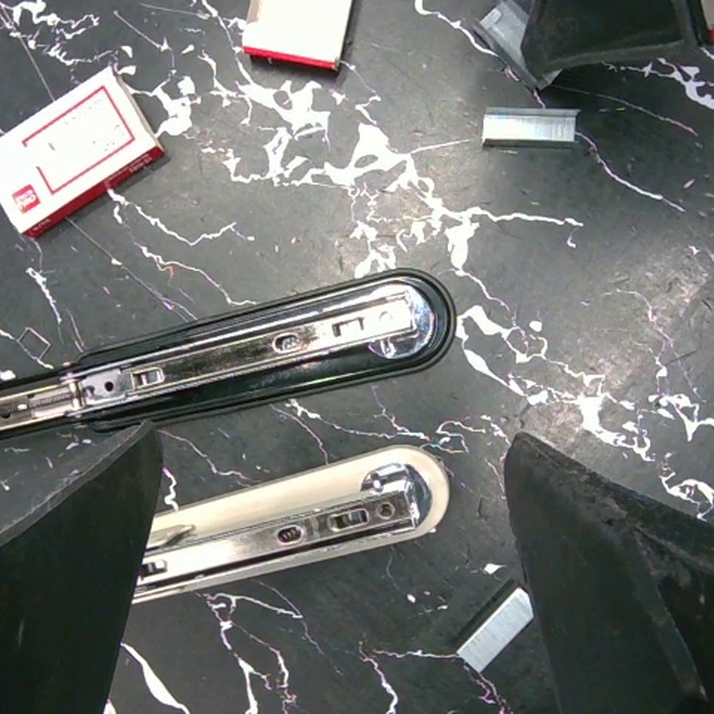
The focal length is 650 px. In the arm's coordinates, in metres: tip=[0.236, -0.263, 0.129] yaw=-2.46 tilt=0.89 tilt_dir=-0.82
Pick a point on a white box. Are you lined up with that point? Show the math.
White box: pixel (72, 152)
Spot straight below the gripper: (357, 409)
Offset right in the picture ≈ -0.115 m
Offset up in the picture ≈ 0.105 m
Picture right, in the arm's axes = (cos(yaw), sin(yaw)) = (cos(-2.46), sin(-2.46)) = (-0.777, -0.630)
Picture up, in the arm's axes = (-sin(yaw), cos(yaw)) = (0.630, -0.777)
Move = offset right × picture right + offset up × picture up = -0.115 × (-0.777, -0.630) + 0.105 × (0.630, -0.777) = (0.156, -0.009) m
Goal = tip + move = (0.236, -0.263) + (0.156, -0.009) = (0.392, -0.272) m
Length of the move = √(0.156² + (-0.009)²) = 0.156 m
Lined up (within 0.02 m)? 0.156 ≥ 0.02, so no
